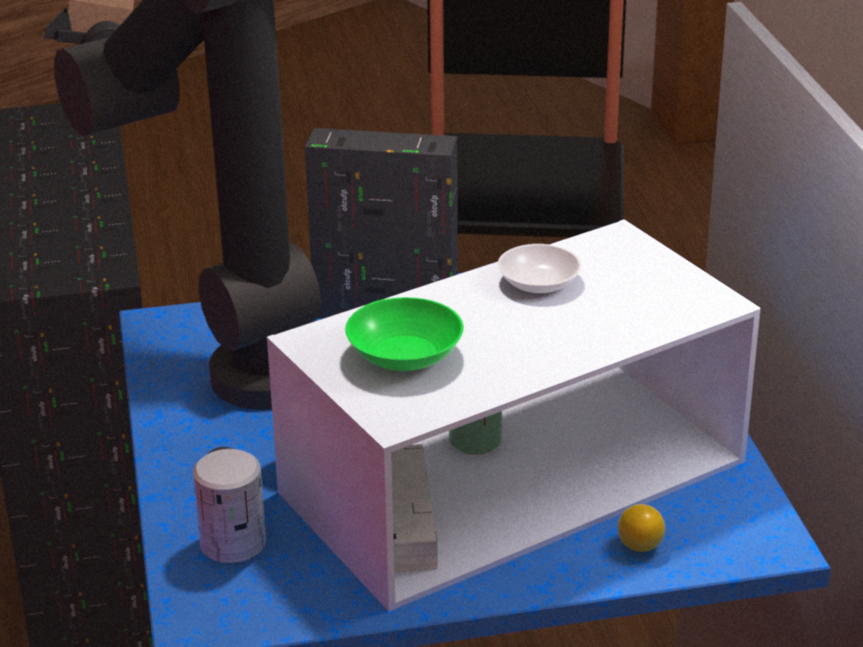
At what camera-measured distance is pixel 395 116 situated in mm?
5124

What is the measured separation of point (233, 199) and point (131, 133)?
3.005 meters

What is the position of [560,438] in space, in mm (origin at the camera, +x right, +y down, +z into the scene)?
(157, 141, 2181)

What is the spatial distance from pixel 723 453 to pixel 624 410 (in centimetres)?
14.3

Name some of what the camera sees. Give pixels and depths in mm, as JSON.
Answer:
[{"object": "bowl", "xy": [539, 267], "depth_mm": 2111}, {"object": "box", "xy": [380, 213], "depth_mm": 2340}]

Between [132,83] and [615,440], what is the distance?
720 millimetres

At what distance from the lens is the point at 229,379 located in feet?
7.384

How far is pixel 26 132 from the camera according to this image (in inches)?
130.56

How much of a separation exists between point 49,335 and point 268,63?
0.955 meters

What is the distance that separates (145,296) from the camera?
168.57 inches

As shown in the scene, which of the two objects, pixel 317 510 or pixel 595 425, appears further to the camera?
pixel 595 425

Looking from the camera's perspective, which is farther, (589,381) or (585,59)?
(585,59)

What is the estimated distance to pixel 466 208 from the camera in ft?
12.028

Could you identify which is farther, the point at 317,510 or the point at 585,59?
the point at 585,59

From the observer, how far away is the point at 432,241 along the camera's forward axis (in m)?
2.349

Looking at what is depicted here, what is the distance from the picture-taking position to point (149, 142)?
16.394 ft

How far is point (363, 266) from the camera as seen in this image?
2.386m

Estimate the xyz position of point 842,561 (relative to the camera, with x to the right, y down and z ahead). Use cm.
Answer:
(51.3, 29.8, 223.5)
